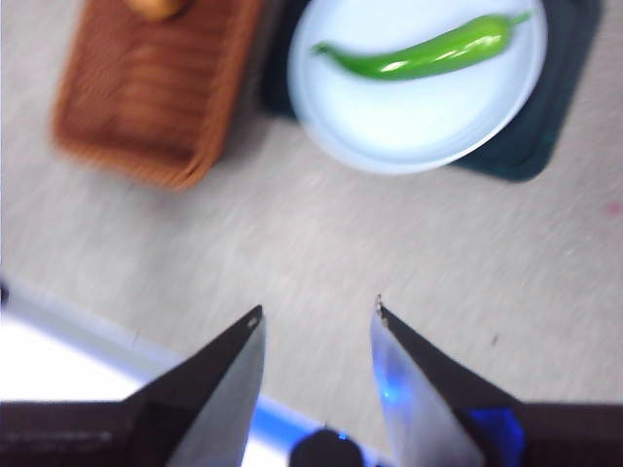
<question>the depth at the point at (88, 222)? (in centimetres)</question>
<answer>about 49.0 centimetres</answer>
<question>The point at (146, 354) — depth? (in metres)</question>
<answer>about 0.454 metres</answer>
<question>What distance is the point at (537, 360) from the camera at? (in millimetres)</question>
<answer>about 335 millimetres</answer>
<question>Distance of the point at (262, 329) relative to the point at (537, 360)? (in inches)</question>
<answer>about 11.5 inches</answer>
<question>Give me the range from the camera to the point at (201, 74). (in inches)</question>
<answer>about 17.3 inches</answer>
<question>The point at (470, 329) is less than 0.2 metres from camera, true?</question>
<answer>no</answer>
